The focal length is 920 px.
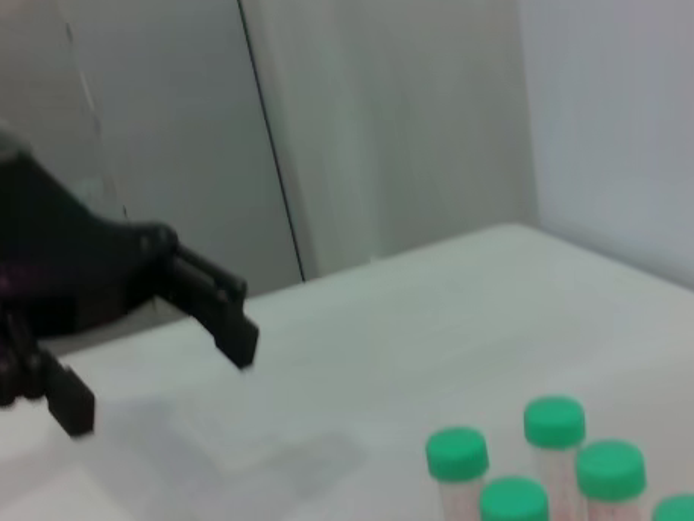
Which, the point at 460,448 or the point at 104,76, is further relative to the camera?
the point at 104,76

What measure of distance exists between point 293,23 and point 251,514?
4.413 ft

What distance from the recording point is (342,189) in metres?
1.801

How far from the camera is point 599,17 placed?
75.1cm

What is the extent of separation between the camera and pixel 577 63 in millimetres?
794

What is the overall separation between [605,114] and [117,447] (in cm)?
47.5

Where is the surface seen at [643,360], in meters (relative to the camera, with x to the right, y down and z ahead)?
(0.208, 0.071, 0.651)

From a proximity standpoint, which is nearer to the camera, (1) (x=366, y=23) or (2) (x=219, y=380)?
(2) (x=219, y=380)

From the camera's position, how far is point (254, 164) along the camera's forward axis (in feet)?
7.082

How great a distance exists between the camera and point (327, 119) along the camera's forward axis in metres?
1.748

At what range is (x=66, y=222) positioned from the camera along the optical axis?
38.5cm

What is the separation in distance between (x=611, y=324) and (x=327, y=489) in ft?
0.910

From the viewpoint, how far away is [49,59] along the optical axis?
6.573 feet

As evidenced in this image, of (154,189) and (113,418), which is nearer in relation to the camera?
(113,418)

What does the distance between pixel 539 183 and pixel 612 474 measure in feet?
2.055

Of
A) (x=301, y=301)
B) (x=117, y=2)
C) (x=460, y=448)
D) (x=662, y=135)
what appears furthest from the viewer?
(x=117, y=2)

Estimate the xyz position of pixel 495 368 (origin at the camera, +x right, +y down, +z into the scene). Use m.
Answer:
(0.109, 0.079, 0.672)

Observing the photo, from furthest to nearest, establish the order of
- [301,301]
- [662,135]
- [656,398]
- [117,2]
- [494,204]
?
[117,2] > [494,204] > [301,301] > [662,135] > [656,398]

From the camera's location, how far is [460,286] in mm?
828

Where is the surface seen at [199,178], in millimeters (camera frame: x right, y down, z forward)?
(-344, -191, 2148)

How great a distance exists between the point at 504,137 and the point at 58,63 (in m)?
1.191

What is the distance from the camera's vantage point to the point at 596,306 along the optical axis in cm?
74.6

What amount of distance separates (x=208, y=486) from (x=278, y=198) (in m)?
1.639
